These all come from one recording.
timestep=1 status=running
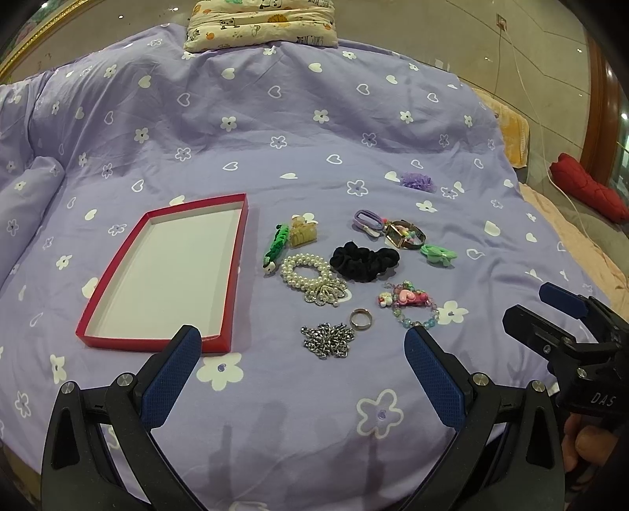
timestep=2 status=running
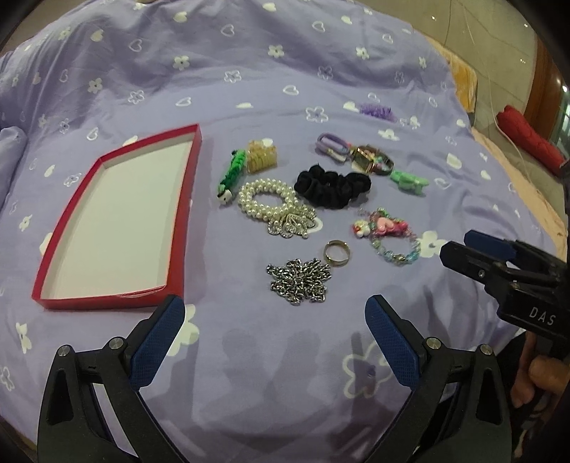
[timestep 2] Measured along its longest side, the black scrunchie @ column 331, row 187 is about 71 mm.
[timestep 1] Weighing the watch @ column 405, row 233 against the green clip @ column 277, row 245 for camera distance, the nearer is the green clip.
